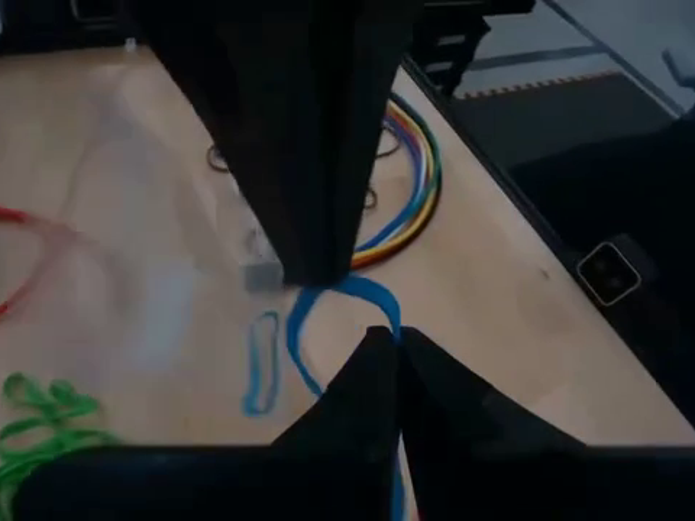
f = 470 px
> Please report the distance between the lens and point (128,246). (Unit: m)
The depth is 0.351 m.
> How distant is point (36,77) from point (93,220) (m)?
About 0.186 m.
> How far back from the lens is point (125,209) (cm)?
Maybe 37.1 cm.
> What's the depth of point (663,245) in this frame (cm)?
I'd say 46.5 cm.
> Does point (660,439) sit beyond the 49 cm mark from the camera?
No
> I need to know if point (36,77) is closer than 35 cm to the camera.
No
